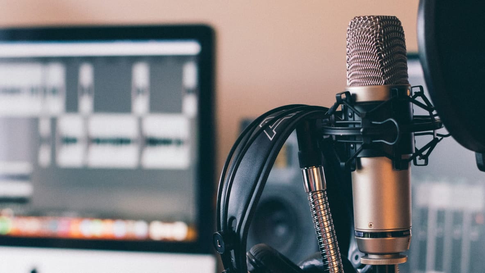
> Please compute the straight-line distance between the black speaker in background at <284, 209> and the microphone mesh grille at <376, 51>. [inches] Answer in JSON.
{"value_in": 24.9}
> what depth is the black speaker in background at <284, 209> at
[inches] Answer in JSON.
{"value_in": 45.5}
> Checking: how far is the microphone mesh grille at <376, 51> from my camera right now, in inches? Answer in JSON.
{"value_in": 21.8}
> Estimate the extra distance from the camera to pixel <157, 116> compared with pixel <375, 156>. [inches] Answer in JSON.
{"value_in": 30.1}
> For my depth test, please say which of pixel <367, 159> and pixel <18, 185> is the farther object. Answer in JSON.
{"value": "pixel <18, 185>"}
